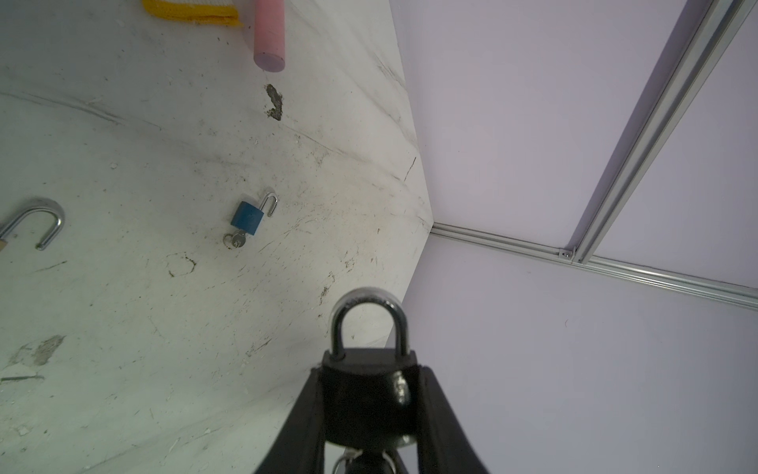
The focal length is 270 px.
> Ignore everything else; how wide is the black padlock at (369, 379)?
about 3.2 centimetres
